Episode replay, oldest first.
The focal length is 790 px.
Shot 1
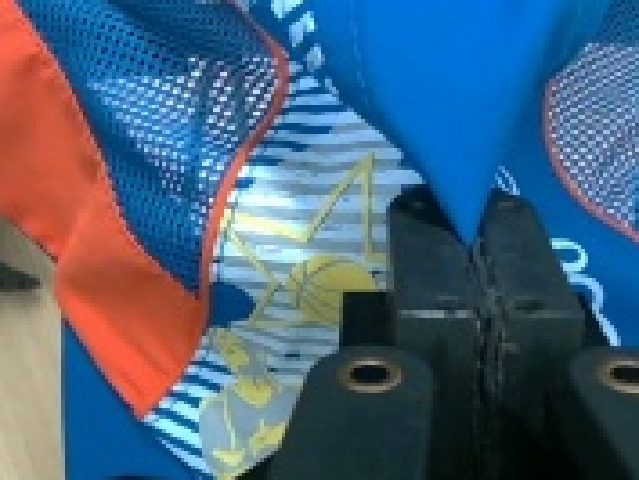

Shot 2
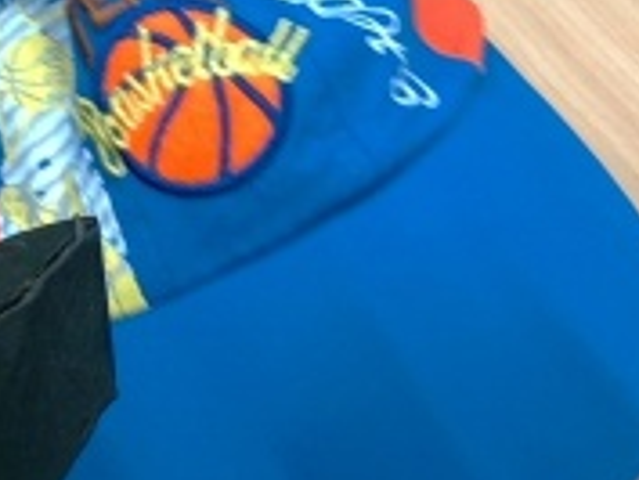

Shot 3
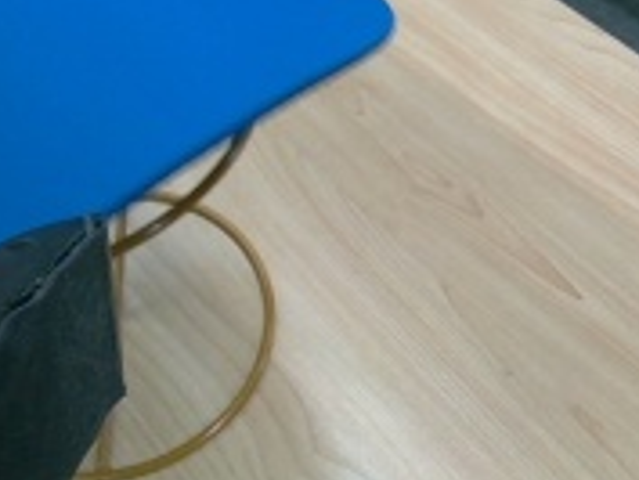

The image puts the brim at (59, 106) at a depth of 15.3 cm.
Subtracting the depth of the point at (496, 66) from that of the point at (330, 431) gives -13.5 cm.
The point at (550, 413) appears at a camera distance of 38.2 cm.
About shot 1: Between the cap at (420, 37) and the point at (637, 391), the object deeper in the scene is the cap at (420, 37).
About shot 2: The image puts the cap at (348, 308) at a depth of 13.9 cm.
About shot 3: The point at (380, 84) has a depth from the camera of 49.6 cm.
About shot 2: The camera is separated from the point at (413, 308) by 13.8 cm.
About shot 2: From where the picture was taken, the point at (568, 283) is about 14.4 cm away.
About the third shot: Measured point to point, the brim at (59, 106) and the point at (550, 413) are 30.2 cm apart.
